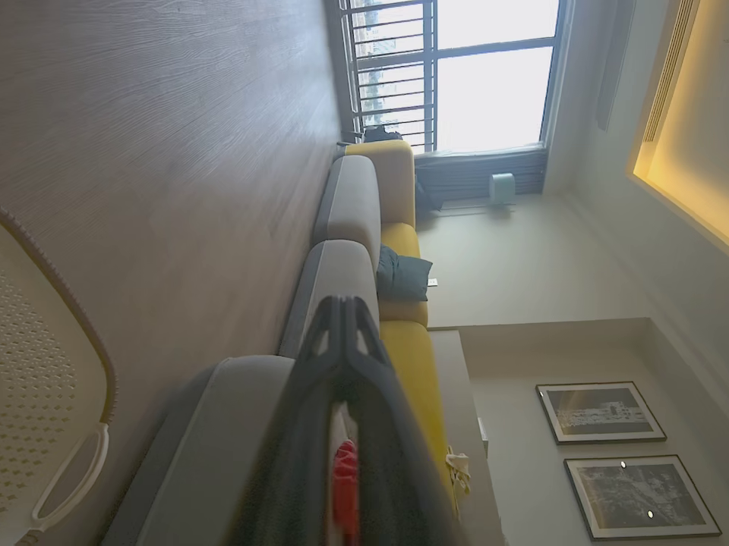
**Question:** For point [532, 136] and point [214, 347], whose distance to the camera is larger?
A. point [214, 347]
B. point [532, 136]
**Answer:** B. point [532, 136]

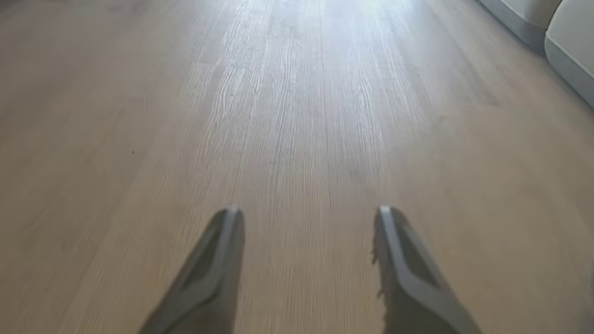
**Question:** For point [296, 331] and point [231, 100], whose distance to the camera is larger?
A. point [296, 331]
B. point [231, 100]
**Answer:** B. point [231, 100]

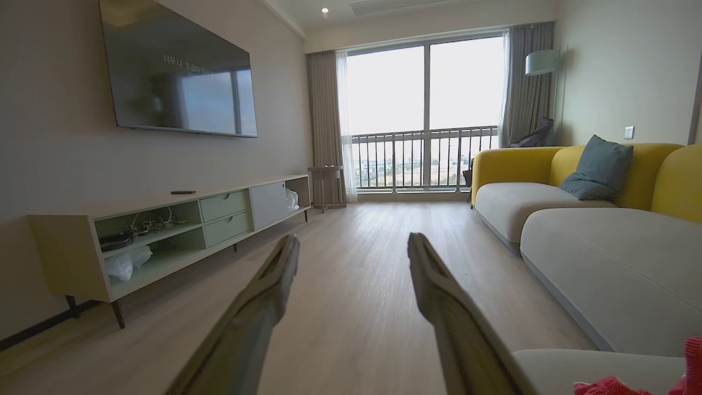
**Question:** For point [164, 240] and point [186, 349], whose distance to the camera is larger?
A. point [186, 349]
B. point [164, 240]
**Answer:** B. point [164, 240]

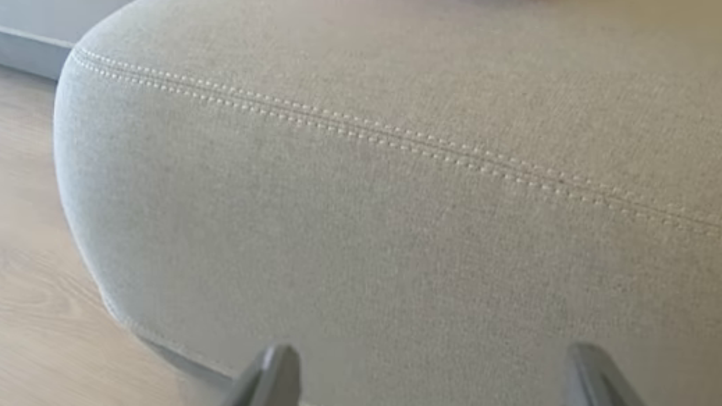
**Question:** For point [267, 234] and point [533, 200], whose distance to the camera is larger?
A. point [267, 234]
B. point [533, 200]
**Answer:** A. point [267, 234]

